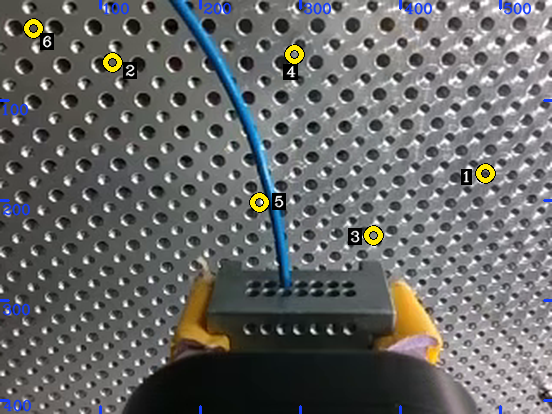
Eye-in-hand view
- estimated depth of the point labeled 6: 28.2 cm
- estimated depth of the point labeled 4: 30.1 cm
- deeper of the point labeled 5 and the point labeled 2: The point labeled 5
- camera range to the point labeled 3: 37.0 cm
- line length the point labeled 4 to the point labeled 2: 10.1 cm
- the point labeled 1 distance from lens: 35.6 cm
